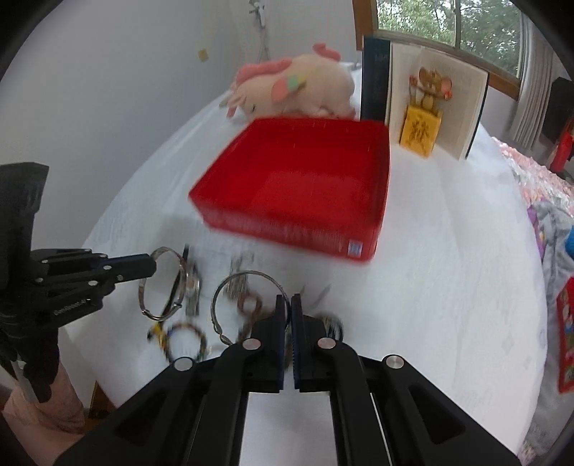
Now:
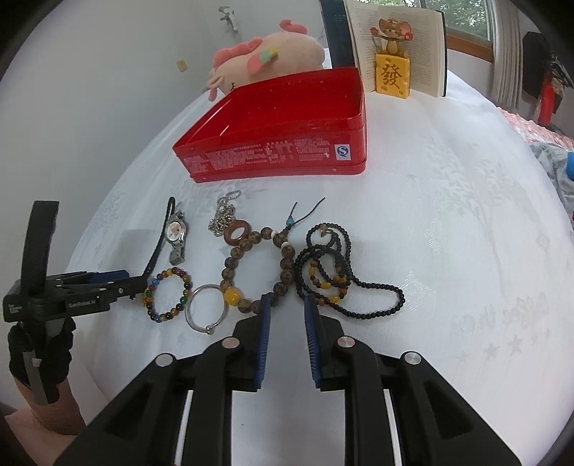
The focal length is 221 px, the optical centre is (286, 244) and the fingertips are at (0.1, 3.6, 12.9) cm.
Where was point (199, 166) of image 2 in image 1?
[214, 218]
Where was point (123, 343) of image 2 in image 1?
[140, 375]
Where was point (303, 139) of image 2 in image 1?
[320, 229]
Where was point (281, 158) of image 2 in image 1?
[297, 237]
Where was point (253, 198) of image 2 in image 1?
[265, 266]
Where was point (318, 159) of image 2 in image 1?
[331, 246]
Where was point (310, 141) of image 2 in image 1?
[326, 232]
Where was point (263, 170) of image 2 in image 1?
[277, 239]
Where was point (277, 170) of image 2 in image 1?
[291, 243]
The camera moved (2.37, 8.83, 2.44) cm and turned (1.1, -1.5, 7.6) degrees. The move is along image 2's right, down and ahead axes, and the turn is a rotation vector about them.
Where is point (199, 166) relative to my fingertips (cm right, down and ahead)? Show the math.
Match in image 1: (214, 218)
Lens distortion: too large to triangulate
Estimated depth ≈ 27.0 cm
Right of the camera ≈ -11.8 cm
Down from the camera ≈ -10.6 cm
Offset = (right, down, depth) - fingertips = (-11.8, -10.6, 27.0) - (0.1, 3.6, 12.9) = (-11.9, -14.2, 14.1) cm
Between the fingers? no
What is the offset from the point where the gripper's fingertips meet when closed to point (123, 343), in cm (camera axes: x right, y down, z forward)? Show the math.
Match in image 1: (140, 375)
Lens distortion: too large to triangulate
Estimated depth ≈ 18.6 cm
Right of the camera ≈ -18.9 cm
Down from the camera ≈ 11.5 cm
Offset = (right, down, depth) - fingertips = (-18.9, 11.5, 18.6) - (0.1, 3.6, 12.9) = (-19.0, 7.9, 5.7) cm
Between the fingers? no
